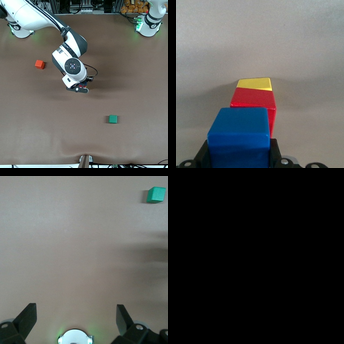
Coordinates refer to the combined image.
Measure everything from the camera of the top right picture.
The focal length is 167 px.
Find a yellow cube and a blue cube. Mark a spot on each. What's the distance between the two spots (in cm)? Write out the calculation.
Yellow cube: pixel (255, 84), depth ≈ 24.3 cm
Blue cube: pixel (238, 147), depth ≈ 13.2 cm
Gap across the image ≈ 5.4 cm
Depth gap = 24.3 − 13.2 = 11.1 cm
Straight-line distance = √(gap across the image² + depth gap²) = √(5.4² + 11.1²) = 12.3 cm
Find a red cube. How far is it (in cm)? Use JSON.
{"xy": [253, 106], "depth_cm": 17.8}
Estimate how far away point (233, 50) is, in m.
0.252
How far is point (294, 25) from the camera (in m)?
0.236
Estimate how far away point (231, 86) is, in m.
0.272
